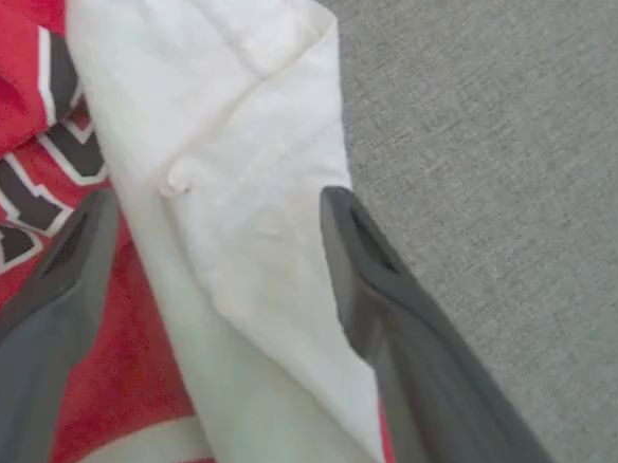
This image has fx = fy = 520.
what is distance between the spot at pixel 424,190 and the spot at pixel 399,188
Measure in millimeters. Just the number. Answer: 8
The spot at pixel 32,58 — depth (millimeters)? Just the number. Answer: 103
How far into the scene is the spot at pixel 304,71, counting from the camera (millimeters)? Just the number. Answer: 116
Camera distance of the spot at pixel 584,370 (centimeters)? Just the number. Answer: 17.0
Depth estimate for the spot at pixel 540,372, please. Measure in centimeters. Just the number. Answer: 16.4
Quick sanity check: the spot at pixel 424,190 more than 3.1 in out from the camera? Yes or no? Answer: yes
